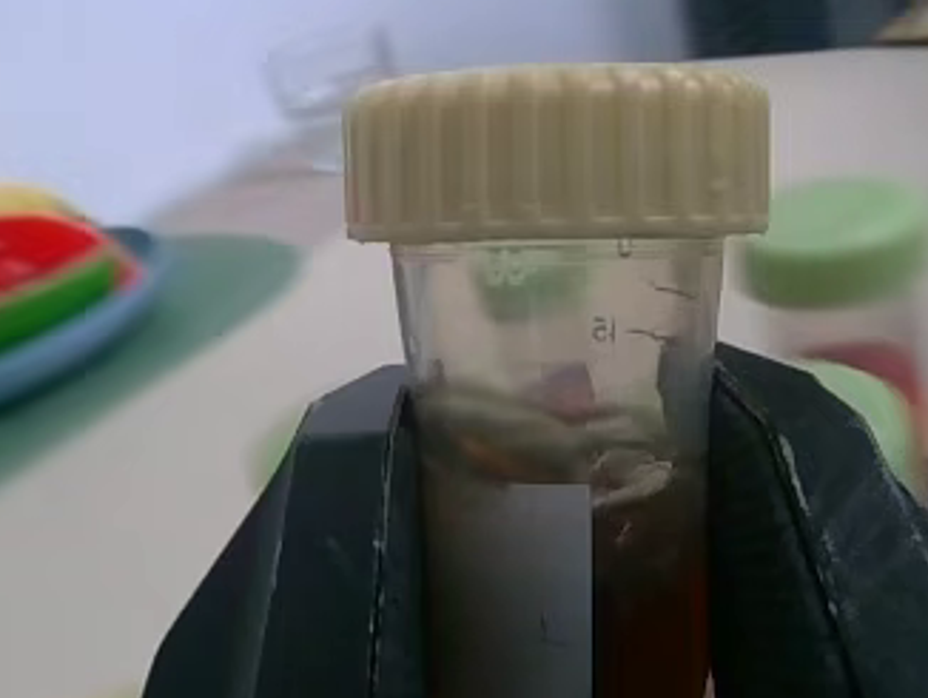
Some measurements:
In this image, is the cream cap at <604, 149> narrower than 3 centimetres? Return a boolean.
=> True
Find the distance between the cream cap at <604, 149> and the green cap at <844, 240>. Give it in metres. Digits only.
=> 0.137
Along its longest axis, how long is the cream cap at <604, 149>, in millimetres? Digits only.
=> 30
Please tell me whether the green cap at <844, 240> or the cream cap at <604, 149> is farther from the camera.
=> green cap
